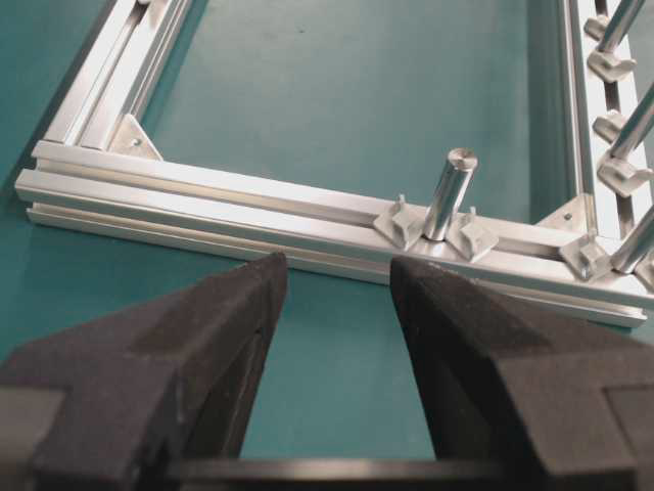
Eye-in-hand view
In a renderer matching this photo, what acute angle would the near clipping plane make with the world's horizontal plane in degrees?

32°

